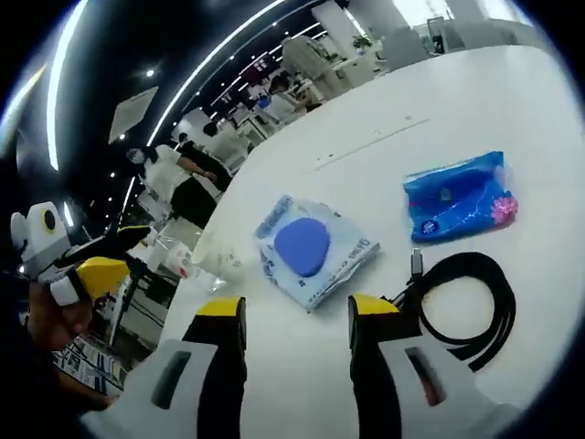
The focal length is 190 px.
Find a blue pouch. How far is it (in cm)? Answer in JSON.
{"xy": [461, 197], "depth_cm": 14.5}
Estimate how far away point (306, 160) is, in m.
0.473
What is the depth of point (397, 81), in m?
0.510
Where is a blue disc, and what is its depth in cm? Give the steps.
Position in the image: (311, 249)
Edges: (285, 262), (325, 228)
Size in pixels = sqrt((325 - 285)^2 + (262 - 228)^2) = 52 px
Real size ≈ 7.2 cm
Depth = focal length * real size / size in pixels = 190 * 7.2 / 52 = 26.3 cm
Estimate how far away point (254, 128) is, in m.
3.341
